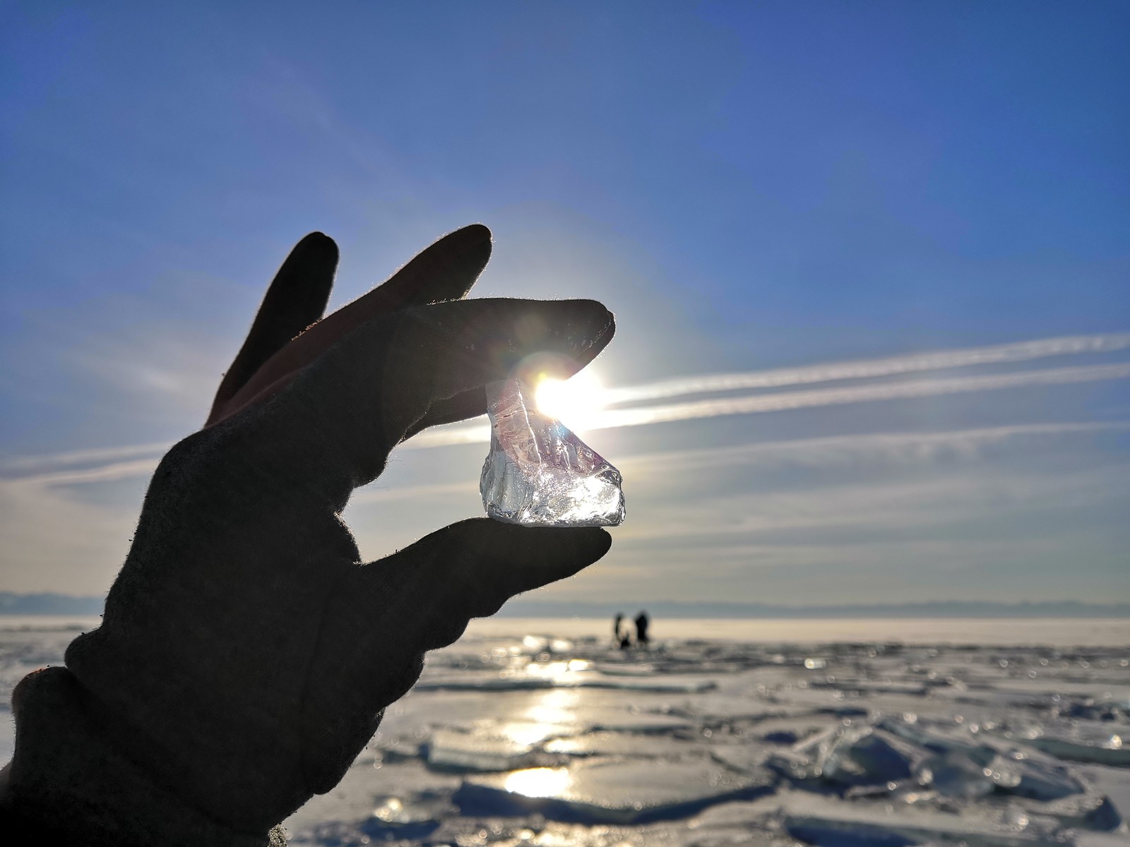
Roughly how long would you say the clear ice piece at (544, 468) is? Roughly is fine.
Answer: 4 centimeters
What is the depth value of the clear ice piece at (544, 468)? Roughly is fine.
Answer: 20 centimeters
